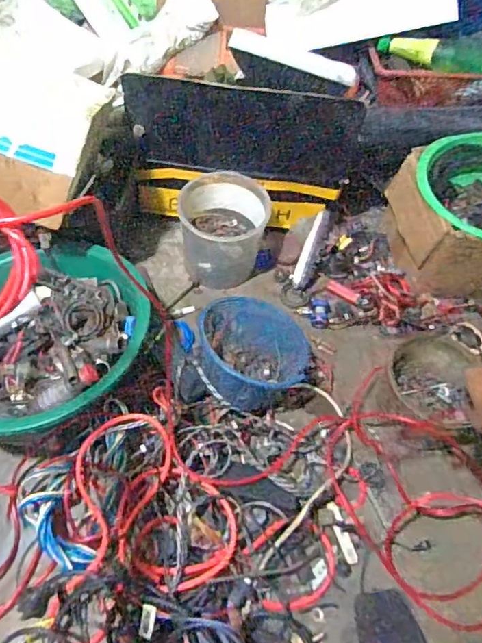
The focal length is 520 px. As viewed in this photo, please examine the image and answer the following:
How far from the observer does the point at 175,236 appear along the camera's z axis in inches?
40.20

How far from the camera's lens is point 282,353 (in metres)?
0.898

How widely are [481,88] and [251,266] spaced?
528 mm

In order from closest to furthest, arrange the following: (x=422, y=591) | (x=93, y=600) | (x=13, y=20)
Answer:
(x=93, y=600)
(x=422, y=591)
(x=13, y=20)

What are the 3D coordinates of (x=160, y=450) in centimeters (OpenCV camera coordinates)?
(-12.0, 18.1, 77.3)

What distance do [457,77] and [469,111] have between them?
7.0 cm

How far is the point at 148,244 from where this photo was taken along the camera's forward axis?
3.323ft

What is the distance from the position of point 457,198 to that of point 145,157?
56.2 cm

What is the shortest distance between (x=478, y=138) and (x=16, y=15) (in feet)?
3.014

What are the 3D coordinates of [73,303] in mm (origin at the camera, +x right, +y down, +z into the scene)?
(-266, -31, 801)

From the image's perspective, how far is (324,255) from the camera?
1022 mm

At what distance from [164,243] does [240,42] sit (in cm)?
40.9

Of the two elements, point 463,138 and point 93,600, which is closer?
point 93,600

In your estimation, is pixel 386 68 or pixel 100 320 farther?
pixel 386 68

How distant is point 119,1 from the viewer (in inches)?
36.05

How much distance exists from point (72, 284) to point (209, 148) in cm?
35.0

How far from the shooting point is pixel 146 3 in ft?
3.259

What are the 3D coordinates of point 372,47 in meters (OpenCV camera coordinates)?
(0.238, -0.501, 0.925)

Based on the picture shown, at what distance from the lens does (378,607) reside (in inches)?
30.53

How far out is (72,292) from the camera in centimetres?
81.7

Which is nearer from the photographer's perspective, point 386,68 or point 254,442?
point 254,442

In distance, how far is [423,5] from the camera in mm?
888

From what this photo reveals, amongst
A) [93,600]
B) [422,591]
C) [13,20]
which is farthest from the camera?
[13,20]
